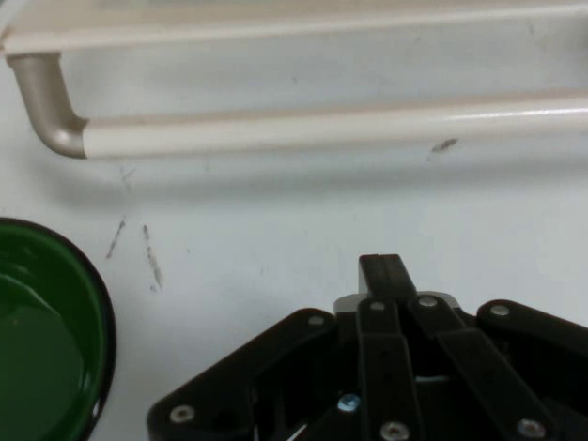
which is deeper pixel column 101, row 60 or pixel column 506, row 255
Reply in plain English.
My answer is pixel column 101, row 60.
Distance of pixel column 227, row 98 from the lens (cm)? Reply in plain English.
Roughly 39.1cm from the viewpoint.
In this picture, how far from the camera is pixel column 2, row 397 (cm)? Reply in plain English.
Depth: 31.4cm.
